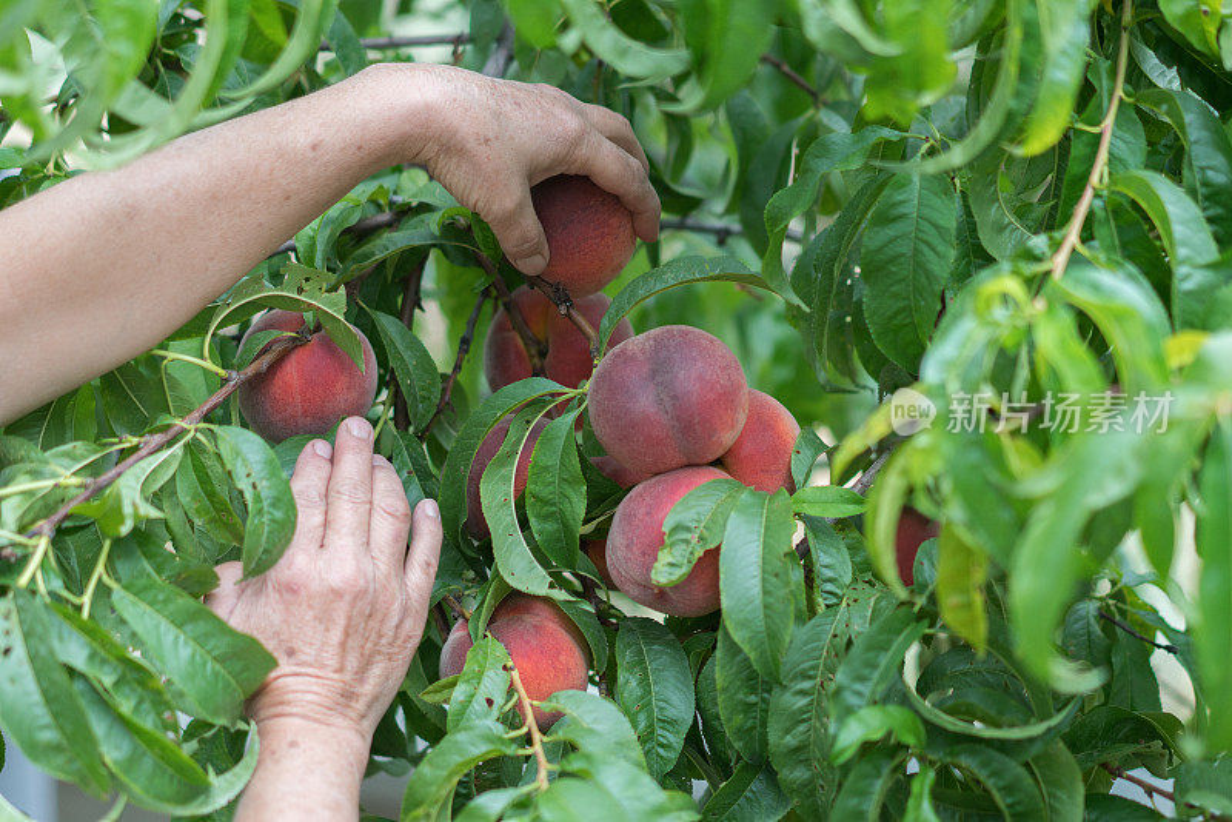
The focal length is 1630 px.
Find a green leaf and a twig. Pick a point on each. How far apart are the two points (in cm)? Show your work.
Green leaf: at (907, 263), depth ≈ 74.0 cm
Twig: at (171, 430), depth ≈ 75.0 cm
Offset in the image plane ≈ 34.6 cm
Depth offset = 75.0 - 74.0 = 1.0 cm
Total distance = sqrt(offset in the image plane^2 + depth offset^2) = sqrt(34.6^2 + 1.0^2) = 34.6 cm
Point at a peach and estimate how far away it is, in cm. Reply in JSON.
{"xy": [669, 399], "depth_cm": 79.4}
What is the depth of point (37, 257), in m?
0.748
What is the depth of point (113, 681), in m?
0.657
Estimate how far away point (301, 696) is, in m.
0.742
